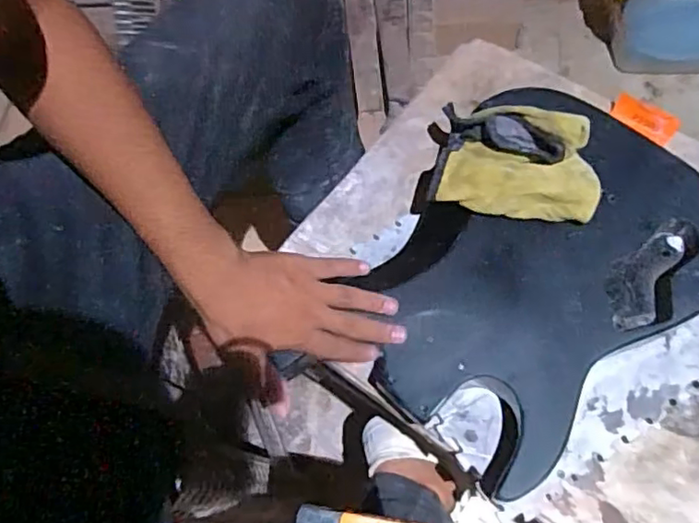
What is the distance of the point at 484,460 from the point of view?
1.794 feet

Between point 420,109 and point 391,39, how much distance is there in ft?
1.682

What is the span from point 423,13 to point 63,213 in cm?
92.5

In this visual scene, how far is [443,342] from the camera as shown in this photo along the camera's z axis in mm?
545

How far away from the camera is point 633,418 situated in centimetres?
54.8

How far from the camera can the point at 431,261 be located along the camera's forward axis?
59.3cm

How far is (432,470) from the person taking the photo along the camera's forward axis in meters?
0.694

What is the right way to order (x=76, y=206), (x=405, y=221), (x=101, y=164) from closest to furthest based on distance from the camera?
(x=101, y=164), (x=76, y=206), (x=405, y=221)

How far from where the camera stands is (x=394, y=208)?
2.156 ft

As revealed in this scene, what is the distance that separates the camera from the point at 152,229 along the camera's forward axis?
0.441 m

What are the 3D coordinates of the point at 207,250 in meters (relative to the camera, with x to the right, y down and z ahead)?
(-0.109, -0.008, 0.463)

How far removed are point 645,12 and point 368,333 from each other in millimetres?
918

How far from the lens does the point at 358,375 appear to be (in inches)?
23.75

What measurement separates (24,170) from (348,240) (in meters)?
0.312

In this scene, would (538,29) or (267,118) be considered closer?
(267,118)

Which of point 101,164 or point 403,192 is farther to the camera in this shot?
point 403,192

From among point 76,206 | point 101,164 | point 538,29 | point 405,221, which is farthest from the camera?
point 538,29

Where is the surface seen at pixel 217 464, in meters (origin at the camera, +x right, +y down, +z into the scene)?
(-0.126, 0.193, 0.576)

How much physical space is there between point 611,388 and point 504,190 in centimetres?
21.2

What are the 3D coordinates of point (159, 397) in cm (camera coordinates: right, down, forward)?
(-14.7, 10.5, 46.9)

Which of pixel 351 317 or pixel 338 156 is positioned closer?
pixel 351 317

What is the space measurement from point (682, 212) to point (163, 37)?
505mm

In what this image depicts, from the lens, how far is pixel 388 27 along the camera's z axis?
1.175 metres
